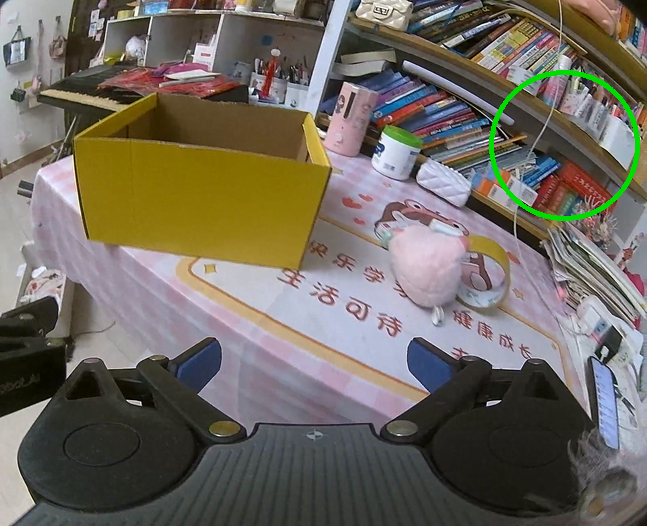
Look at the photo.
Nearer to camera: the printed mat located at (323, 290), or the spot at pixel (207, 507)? the spot at pixel (207, 507)
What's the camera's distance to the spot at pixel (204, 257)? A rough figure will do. ~29 cm
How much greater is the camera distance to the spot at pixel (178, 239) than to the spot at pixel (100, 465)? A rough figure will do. ~23 cm
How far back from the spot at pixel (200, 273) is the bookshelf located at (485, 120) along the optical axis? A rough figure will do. ~32 cm
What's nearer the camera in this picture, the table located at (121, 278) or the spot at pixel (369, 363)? the spot at pixel (369, 363)
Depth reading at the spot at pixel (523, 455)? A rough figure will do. ~4 cm
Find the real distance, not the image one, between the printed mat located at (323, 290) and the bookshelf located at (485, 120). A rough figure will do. ~64 cm
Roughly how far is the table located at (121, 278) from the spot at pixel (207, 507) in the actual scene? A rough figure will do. ~33 cm
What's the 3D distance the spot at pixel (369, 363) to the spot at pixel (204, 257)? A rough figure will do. ~19 cm
